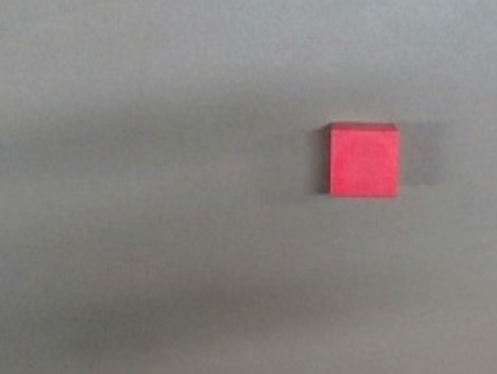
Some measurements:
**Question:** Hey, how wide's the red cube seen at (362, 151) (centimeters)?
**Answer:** About 3.5 centimeters.

